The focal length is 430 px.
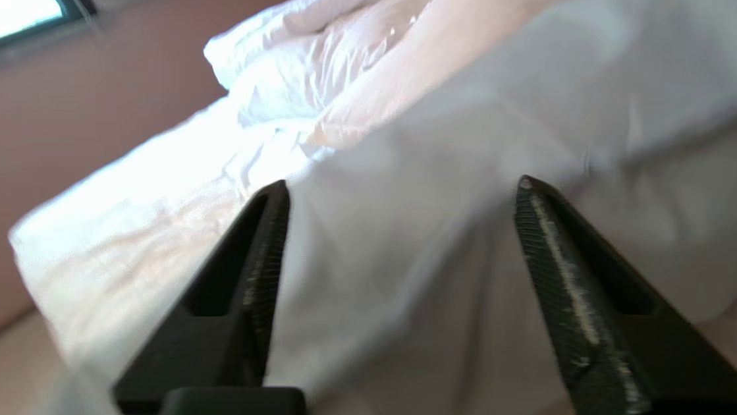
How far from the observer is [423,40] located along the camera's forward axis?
77.6 cm

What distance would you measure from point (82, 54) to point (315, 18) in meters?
1.354

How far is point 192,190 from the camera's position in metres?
1.033

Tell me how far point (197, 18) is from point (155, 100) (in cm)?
53.1

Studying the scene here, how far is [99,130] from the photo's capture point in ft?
7.107

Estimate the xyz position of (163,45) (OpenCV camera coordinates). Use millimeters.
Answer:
(-1116, -884, 2292)

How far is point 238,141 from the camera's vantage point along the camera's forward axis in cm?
122.6

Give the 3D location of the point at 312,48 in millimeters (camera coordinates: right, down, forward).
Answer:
(-145, -410, 1087)

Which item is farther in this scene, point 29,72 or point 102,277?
point 29,72

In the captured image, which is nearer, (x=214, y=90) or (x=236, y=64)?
(x=236, y=64)

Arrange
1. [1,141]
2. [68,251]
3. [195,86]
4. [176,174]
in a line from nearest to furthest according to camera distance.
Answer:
[68,251] < [176,174] < [1,141] < [195,86]

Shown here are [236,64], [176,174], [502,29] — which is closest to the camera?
[502,29]

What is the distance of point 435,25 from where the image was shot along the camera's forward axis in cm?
79.0

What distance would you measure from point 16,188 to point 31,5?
85.3cm

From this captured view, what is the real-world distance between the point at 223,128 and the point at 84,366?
0.825m

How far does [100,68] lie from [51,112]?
1.040 feet

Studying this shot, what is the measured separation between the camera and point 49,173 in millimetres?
2059

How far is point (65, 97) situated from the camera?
2051 mm

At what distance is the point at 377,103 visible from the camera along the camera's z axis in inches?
30.16

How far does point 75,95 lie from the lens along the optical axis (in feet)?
6.811

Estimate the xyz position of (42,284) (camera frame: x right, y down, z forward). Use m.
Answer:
(-0.709, 0.167, 0.916)

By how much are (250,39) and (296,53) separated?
0.504 m

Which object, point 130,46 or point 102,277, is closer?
point 102,277
